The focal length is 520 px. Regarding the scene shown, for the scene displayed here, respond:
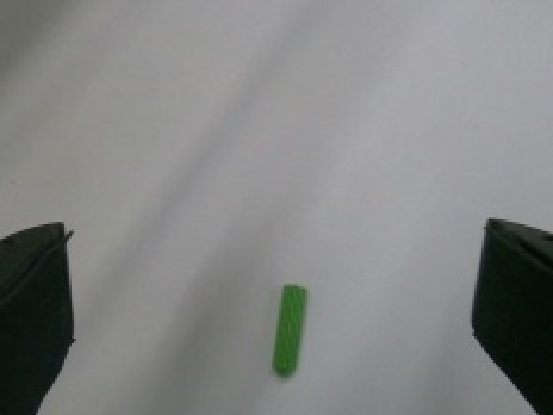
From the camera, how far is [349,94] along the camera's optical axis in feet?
0.601

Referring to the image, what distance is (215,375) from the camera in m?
0.147

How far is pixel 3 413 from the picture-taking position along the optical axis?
0.217 feet

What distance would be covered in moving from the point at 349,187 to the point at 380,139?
0.021 m

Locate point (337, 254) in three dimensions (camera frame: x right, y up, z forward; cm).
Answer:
(1.8, -1.4, 16.2)

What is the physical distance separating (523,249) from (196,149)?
109 mm

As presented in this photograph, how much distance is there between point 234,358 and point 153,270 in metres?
0.036

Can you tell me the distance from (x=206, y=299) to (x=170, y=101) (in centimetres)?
7.0

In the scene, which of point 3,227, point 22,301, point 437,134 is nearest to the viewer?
point 22,301

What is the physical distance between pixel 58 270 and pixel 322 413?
0.091 m

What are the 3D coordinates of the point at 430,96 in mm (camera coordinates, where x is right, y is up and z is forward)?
(52, 38, 184)

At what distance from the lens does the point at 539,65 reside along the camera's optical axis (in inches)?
7.50

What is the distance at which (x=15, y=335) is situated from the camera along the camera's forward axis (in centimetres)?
6.9

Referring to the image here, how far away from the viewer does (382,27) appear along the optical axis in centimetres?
19.4

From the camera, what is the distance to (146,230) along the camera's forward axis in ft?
0.527

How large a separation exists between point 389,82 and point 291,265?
0.246ft

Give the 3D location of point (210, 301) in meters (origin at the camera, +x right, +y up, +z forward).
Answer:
(-0.020, -0.028, 0.154)

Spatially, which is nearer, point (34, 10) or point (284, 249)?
point (284, 249)

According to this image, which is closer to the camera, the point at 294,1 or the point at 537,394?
the point at 537,394

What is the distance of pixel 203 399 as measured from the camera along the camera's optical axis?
14.4 centimetres

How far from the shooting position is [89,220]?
6.31 inches

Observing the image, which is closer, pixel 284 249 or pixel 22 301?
pixel 22 301

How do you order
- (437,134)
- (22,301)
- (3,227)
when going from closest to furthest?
(22,301)
(3,227)
(437,134)
